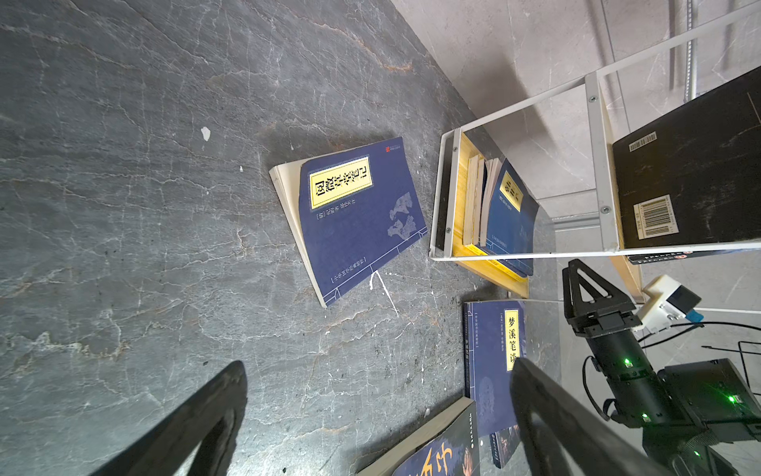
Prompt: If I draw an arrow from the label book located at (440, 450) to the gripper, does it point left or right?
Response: Left.

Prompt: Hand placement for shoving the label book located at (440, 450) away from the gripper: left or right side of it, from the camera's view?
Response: Left.

